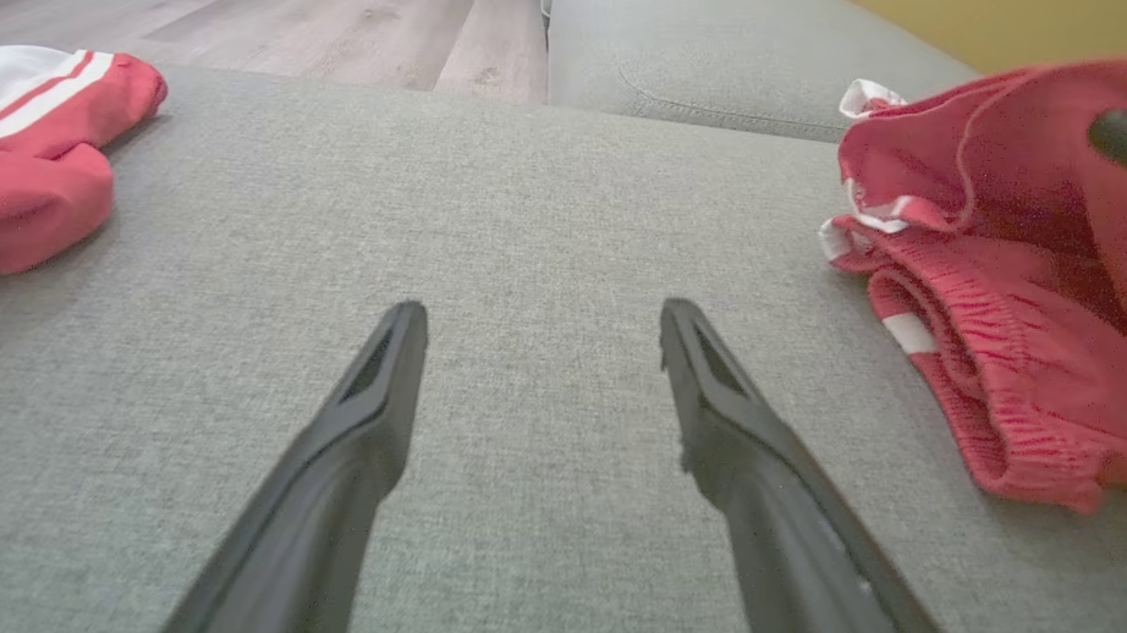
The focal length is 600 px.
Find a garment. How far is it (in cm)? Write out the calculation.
Pixel: (1042, 390)
Edge pixels: (1071, 64), (1071, 508)
Size in the image = 508 − 64 = 444 px
Physical size ≈ 12.5 cm
Distance = focal length × physical size / size in the image = 600 × 12.5 / 444 = 16.9 cm
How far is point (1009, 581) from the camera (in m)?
0.154
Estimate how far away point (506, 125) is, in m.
0.351
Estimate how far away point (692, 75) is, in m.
0.600
